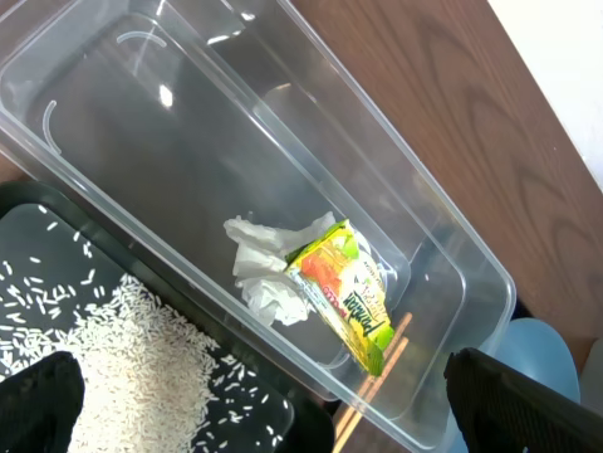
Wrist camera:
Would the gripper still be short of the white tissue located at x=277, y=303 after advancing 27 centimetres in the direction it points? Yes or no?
no
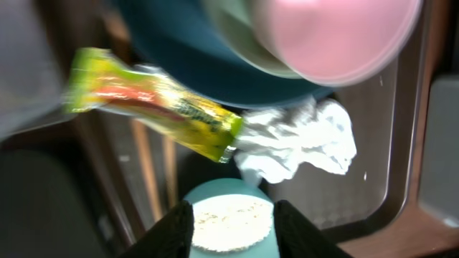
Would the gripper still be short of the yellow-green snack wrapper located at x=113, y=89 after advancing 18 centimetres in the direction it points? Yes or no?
no
